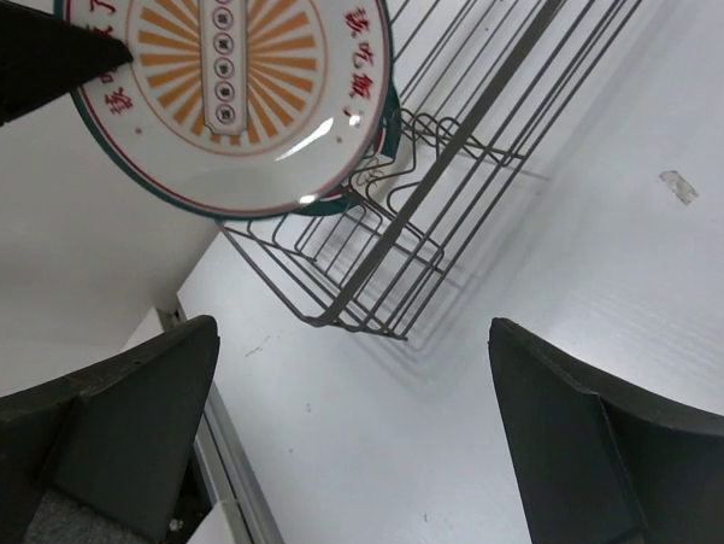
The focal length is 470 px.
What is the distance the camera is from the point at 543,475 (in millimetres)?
102

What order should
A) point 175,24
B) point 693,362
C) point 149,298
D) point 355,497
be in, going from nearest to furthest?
1. point 693,362
2. point 175,24
3. point 355,497
4. point 149,298

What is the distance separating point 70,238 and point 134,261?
0.292 ft

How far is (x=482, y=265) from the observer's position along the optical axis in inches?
14.71

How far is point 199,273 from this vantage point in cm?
71.5

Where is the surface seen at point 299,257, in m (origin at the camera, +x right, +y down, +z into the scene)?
(-0.073, -0.017, 0.551)

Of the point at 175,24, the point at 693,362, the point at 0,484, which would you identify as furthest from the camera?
the point at 175,24

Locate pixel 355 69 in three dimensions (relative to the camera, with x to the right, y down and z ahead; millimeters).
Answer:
(-4, -126, 291)

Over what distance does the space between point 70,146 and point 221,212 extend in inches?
16.64

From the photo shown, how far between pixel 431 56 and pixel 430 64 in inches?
0.45

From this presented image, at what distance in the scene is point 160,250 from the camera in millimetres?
720

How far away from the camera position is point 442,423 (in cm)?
33.5

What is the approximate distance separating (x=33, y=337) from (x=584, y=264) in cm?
72.9

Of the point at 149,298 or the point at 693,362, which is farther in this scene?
the point at 149,298

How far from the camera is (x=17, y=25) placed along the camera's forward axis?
24.7 cm

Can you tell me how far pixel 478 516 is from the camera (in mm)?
290

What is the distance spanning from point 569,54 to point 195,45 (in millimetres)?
315

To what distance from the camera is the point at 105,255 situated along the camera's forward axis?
68.2 cm

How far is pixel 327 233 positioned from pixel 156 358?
43.0 cm

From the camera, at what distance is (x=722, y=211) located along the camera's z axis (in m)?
0.273

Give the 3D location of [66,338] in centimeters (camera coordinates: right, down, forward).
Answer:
(-44.0, 9.9, 70.5)

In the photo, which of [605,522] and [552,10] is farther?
[552,10]
